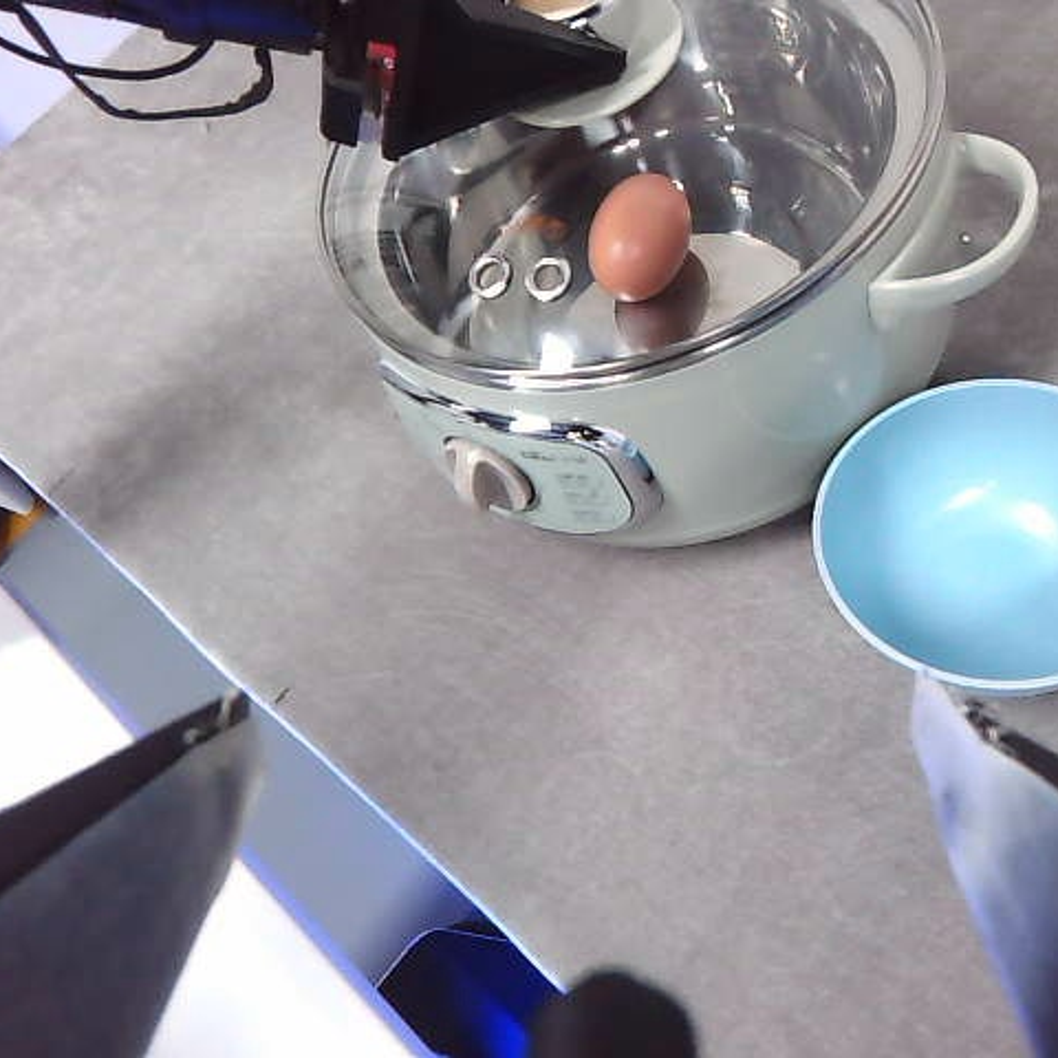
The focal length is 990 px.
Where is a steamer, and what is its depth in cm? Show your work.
Position in the image: (754, 419)
Edge pixels: (409, 423), (944, 100)
Span in the image = √((944 − 409)² + (423 − 100)²) = 625 px
True span ≈ 22.1 cm
Distance = focal length × true span ÷ span in the image = 990 × 22.1 ÷ 625 = 35.0 cm
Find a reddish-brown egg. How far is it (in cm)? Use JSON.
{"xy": [638, 236], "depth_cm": 41.4}
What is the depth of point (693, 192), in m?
0.475
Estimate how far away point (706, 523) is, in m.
0.388
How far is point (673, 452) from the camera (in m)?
0.347
